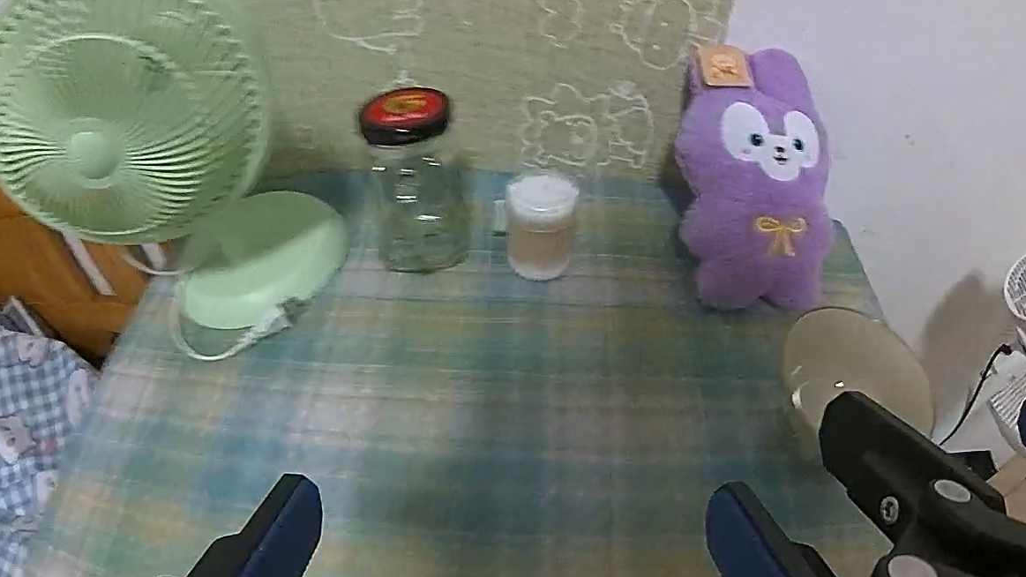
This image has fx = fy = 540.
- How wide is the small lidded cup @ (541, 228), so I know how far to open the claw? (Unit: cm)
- 5.4 cm
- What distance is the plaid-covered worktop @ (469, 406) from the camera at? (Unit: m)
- 0.370 m
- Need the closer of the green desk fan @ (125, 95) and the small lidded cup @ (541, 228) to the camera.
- The green desk fan
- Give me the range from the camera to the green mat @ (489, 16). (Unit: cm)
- 40.3 cm
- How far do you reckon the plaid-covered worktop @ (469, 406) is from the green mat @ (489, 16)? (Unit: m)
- 0.320 m
